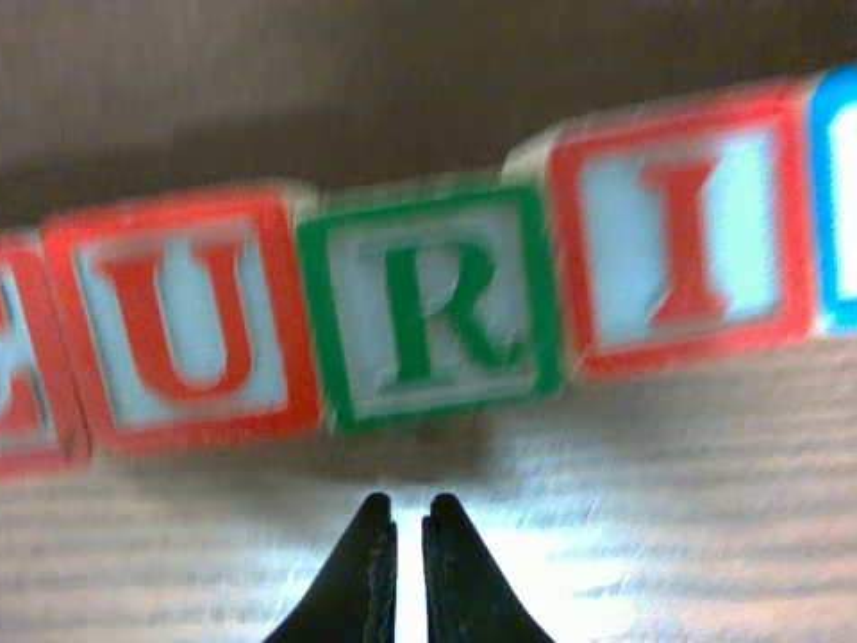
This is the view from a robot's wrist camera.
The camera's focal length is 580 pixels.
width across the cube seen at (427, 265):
29 millimetres
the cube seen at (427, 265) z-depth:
69 millimetres
